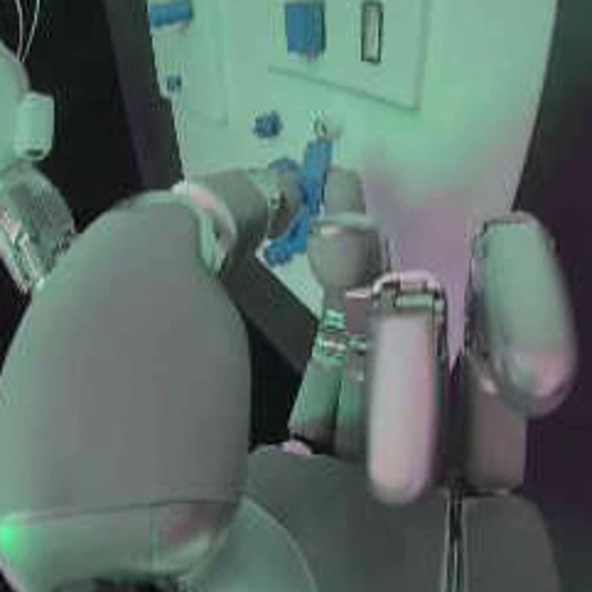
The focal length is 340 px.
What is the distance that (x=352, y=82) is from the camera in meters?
0.155

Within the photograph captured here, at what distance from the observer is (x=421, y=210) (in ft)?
0.545

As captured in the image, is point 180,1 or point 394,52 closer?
point 394,52

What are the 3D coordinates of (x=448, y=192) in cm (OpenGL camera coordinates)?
(7.5, 3.9, -14.9)

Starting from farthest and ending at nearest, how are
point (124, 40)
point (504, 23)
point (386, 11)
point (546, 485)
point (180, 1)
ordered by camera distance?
point (124, 40), point (180, 1), point (546, 485), point (386, 11), point (504, 23)

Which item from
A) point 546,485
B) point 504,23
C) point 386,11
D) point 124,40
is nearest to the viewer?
point 504,23

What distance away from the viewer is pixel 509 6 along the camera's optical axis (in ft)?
0.293

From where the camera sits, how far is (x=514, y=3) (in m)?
0.087

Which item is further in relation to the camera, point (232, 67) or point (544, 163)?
point (232, 67)

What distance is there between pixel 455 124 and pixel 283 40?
0.114 metres

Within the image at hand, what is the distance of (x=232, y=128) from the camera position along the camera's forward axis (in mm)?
280

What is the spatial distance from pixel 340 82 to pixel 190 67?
0.613ft

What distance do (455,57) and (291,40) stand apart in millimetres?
82

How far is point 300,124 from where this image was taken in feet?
0.684

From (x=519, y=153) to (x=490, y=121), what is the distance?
0.053 ft

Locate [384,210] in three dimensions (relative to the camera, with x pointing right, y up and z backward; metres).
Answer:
(0.052, 0.039, -0.186)

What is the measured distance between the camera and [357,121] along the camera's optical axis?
0.567 ft

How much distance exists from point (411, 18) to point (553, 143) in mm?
72

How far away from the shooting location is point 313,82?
0.184 metres

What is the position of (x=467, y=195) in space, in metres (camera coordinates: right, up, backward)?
(0.081, 0.036, -0.141)

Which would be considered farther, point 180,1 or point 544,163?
point 180,1

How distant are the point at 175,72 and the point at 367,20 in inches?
9.71

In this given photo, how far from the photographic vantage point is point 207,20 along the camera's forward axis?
0.751 ft
